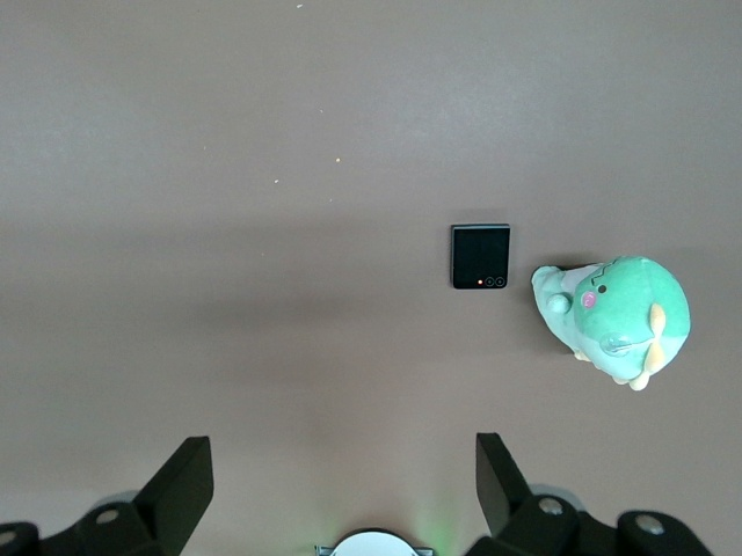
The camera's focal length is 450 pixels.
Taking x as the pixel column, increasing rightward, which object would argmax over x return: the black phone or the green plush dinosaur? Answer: the green plush dinosaur
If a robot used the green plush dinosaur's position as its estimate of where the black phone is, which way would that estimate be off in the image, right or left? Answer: right
